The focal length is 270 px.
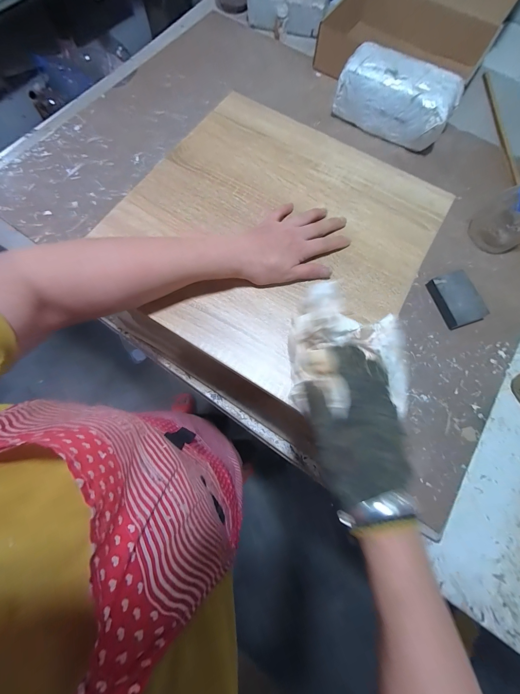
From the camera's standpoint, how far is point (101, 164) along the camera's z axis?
610 mm

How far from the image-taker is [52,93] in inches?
49.14

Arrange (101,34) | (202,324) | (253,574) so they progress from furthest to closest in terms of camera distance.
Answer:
(101,34)
(253,574)
(202,324)

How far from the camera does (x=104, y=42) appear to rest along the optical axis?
1247 mm

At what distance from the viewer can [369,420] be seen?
242mm

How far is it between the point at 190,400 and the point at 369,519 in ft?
4.035

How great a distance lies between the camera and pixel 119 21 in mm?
1264

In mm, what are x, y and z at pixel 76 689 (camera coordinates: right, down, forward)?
(-84, 156, 124)

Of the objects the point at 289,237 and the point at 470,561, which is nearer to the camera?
the point at 289,237

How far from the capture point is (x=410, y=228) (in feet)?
1.275

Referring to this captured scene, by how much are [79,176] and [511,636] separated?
1107 millimetres

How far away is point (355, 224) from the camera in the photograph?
1.265 ft

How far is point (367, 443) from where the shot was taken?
0.232 meters

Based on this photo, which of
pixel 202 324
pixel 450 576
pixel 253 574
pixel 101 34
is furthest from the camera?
pixel 101 34

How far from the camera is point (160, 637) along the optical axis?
0.515 feet

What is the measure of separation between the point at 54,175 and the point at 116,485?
2.363 feet

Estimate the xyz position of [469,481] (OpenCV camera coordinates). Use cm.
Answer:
(34.3, 22.0, 44.7)

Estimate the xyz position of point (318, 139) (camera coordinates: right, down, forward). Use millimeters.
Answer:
(92, -329, 432)

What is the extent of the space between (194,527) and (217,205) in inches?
15.15

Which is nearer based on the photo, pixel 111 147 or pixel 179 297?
pixel 179 297

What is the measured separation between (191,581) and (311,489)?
1.142 metres

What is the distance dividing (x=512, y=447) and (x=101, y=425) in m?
0.619

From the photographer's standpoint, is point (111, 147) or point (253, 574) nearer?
point (111, 147)
